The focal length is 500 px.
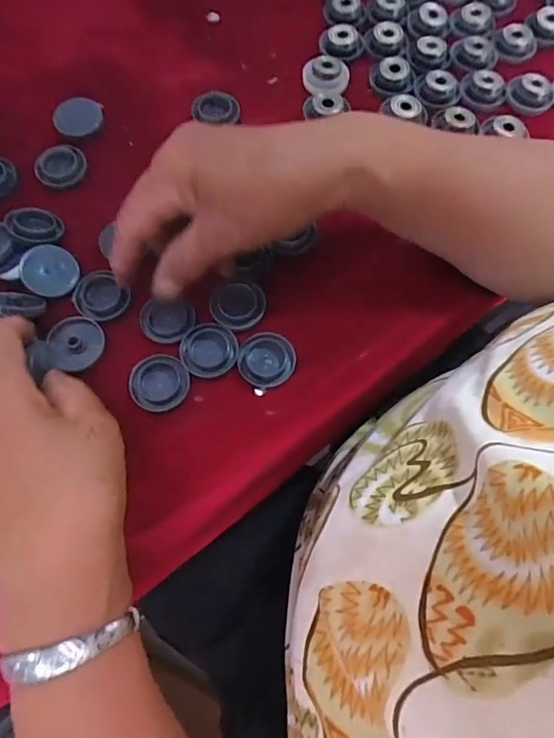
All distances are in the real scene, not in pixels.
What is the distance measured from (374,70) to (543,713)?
39.3cm

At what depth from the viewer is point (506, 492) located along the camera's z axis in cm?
17.1

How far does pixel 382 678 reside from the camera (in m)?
0.156

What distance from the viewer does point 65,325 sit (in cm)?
29.8

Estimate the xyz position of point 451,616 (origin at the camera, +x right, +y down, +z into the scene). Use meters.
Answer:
(0.056, 0.080, 0.161)

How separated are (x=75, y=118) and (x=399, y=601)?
0.372m

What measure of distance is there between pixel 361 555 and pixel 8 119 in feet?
1.271

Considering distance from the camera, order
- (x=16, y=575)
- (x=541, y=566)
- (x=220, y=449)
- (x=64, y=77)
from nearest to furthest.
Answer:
(x=541, y=566), (x=16, y=575), (x=220, y=449), (x=64, y=77)

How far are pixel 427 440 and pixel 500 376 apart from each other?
44 mm

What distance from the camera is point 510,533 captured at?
0.166 metres

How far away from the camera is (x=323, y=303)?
30.5 centimetres

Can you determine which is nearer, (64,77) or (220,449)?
(220,449)

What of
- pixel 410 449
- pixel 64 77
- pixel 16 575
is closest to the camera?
pixel 16 575

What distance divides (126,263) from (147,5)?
0.982 ft

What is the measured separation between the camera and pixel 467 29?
382mm

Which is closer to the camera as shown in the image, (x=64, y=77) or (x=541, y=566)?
(x=541, y=566)

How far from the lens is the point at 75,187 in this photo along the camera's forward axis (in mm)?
342

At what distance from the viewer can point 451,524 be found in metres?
0.187

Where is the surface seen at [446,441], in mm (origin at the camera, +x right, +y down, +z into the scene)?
(75, 32, 223)

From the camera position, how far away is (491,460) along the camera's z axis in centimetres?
18.4

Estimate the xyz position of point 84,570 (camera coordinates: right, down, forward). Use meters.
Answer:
(-0.073, 0.077, 0.190)

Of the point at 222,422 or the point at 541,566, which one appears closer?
the point at 541,566

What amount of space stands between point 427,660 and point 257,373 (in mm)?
171
